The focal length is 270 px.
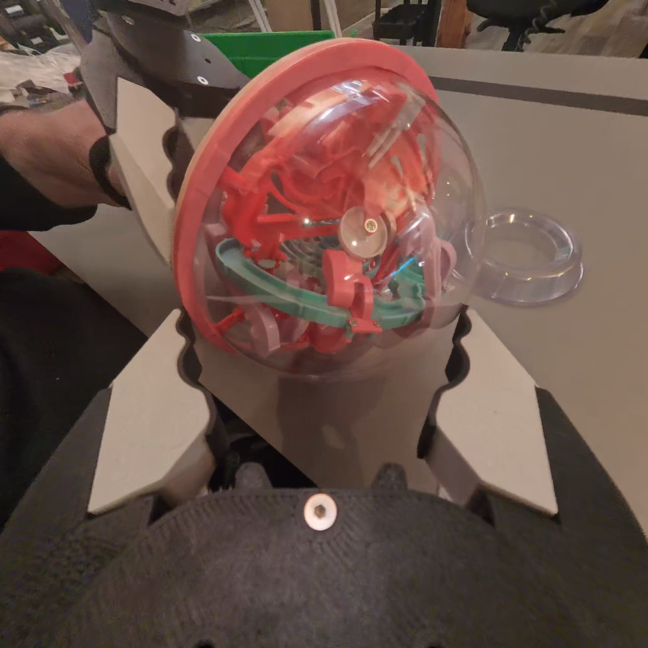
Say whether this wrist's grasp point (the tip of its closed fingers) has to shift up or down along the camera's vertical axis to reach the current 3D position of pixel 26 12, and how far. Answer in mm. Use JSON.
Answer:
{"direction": "up", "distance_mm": 994}

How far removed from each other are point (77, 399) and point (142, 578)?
0.206 metres

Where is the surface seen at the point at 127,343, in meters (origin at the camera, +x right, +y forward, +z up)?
(-0.181, 0.250, -0.018)

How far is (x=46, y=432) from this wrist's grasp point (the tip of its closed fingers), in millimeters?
186

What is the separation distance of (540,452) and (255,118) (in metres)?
0.131

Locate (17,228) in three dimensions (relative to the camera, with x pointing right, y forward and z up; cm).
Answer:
(-28.3, 25.1, 8.8)

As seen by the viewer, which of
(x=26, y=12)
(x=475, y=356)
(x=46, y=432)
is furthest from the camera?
(x=26, y=12)

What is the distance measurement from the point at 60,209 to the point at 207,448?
0.999 ft

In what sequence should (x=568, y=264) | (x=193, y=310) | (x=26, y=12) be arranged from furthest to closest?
(x=26, y=12) → (x=568, y=264) → (x=193, y=310)

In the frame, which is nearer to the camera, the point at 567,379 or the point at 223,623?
the point at 223,623

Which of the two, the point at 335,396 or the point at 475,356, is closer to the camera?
the point at 475,356

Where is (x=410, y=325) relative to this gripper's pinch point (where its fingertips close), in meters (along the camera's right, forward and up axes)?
(0.037, -0.034, -0.016)

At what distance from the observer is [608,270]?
23.0 centimetres

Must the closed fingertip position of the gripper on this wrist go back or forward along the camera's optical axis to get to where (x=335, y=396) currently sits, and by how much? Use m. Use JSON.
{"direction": "forward", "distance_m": 0.050}

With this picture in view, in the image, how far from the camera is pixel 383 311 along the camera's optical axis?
0.365 feet

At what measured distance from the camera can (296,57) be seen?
0.092 metres

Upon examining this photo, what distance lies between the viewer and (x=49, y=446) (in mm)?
161

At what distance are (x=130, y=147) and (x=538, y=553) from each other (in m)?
0.190

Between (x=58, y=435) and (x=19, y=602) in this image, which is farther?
(x=58, y=435)

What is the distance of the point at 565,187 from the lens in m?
0.290

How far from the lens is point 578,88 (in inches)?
15.67

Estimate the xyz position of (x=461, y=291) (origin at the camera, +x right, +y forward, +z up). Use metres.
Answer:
(0.061, 0.121, 0.015)

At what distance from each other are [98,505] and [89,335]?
10.08 inches

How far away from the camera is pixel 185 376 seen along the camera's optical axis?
0.273 ft

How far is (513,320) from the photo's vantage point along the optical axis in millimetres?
218

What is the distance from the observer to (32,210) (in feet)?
0.761

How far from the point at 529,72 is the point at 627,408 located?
55.7 cm
